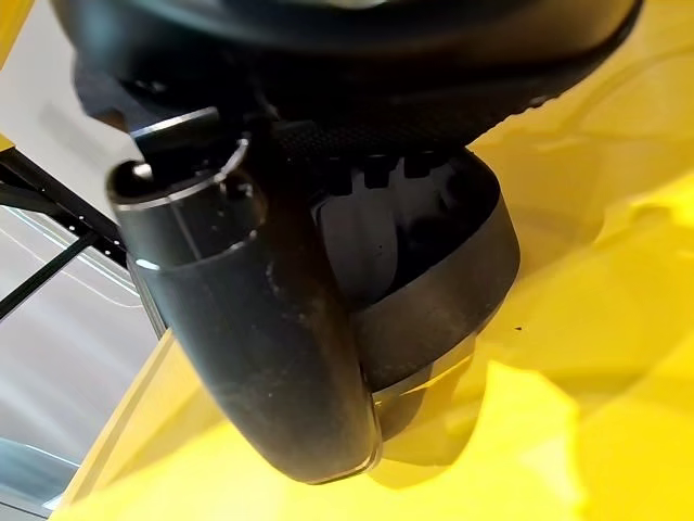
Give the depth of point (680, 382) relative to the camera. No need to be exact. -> 0.07m
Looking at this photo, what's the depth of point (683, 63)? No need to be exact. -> 0.14m
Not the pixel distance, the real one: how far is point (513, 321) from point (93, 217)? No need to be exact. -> 0.67m
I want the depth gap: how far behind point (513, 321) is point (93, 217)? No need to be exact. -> 0.45m
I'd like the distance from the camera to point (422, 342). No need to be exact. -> 0.10m
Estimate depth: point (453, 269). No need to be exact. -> 0.10m
